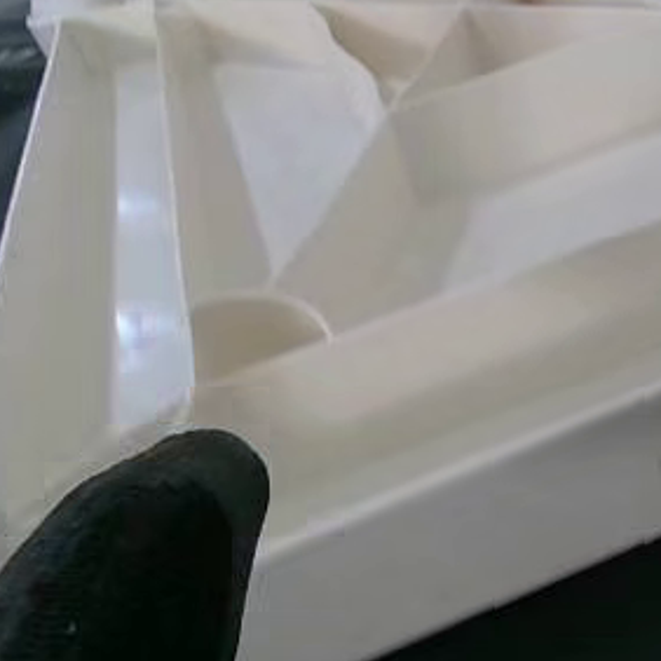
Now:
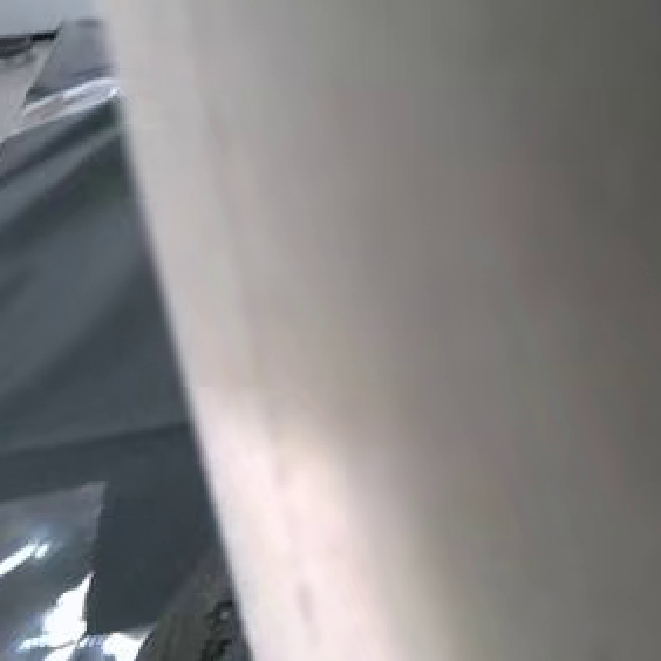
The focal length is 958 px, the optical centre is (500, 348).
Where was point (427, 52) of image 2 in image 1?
out of view
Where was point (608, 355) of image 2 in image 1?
out of view
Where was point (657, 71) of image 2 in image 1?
out of view
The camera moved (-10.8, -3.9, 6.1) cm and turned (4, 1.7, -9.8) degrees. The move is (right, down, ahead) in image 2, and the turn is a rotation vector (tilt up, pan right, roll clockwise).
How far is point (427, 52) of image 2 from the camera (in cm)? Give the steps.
Same point in image 1: out of view, so can't triangulate
Depth ≈ 4.2 cm
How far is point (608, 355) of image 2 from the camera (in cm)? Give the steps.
Same point in image 1: out of view, so can't triangulate
Depth ≈ 4.6 cm
